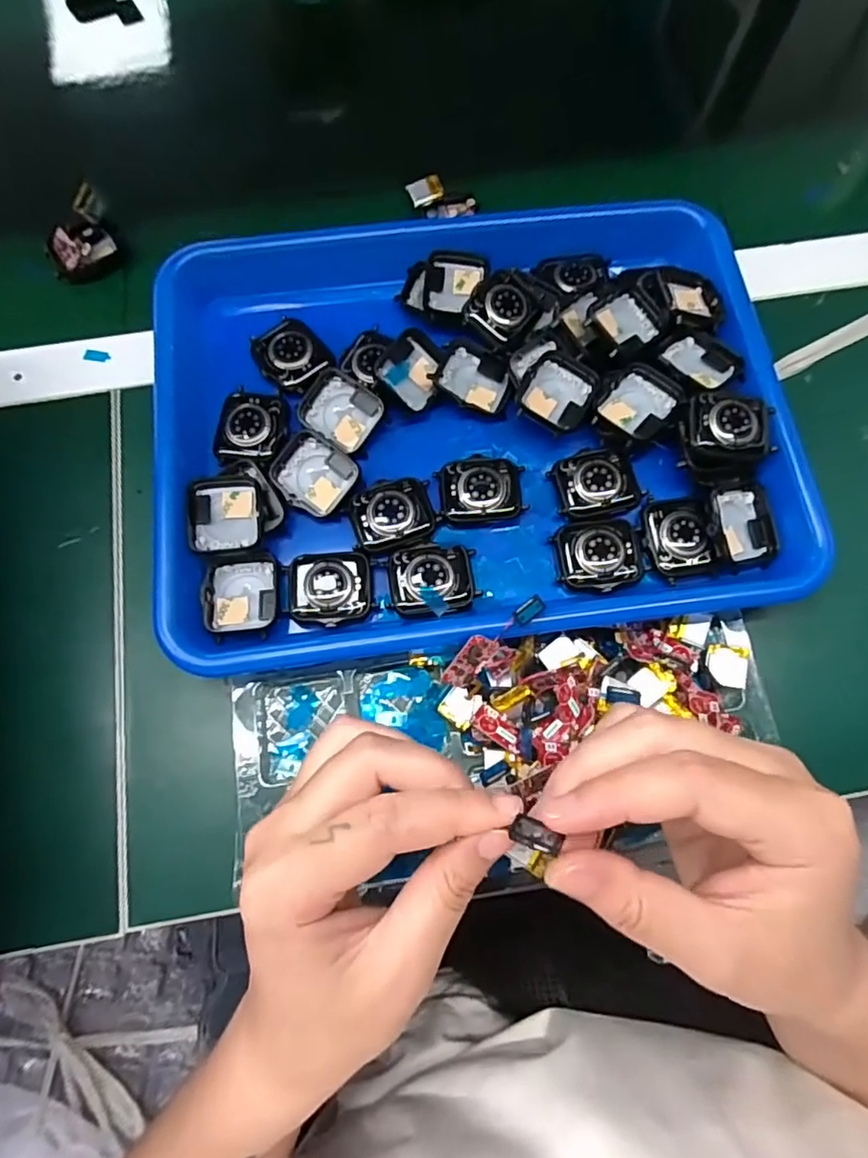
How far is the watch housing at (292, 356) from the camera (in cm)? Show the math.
Edges: (255, 337), (304, 391)
Real span ≈ 4.1 cm
Span in the image = √((304 − 255)² + (391 − 337)²) = 73 px
Focal length ≈ 570 px
Depth = focal length × real span ÷ span in the image = 570 × 4.1 ÷ 73 = 32.0 cm
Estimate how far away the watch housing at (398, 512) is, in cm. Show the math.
Edges: (353, 527), (429, 501)
Real span ≈ 4.2 cm
Span in the image = √((429 − 353)² + (527 − 501)²) = 80 px
Depth = focal length × real span ÷ span in the image = 570 × 4.2 ÷ 80 = 29.9 cm
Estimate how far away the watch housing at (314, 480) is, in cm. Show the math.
Edges: (281, 452), (343, 500)
Real span ≈ 4.3 cm
Span in the image = √((343 − 281)² + (500 − 452)²) = 78 px
Depth = focal length × real span ÷ span in the image = 570 × 4.3 ÷ 78 = 31.4 cm
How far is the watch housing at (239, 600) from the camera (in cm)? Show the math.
Edges: (240, 556), (240, 633)
Real span ≈ 3.9 cm
Span in the image = 633 − 556 = 77 px
Depth = focal length × real span ÷ span in the image = 570 × 3.9 ÷ 77 = 28.9 cm
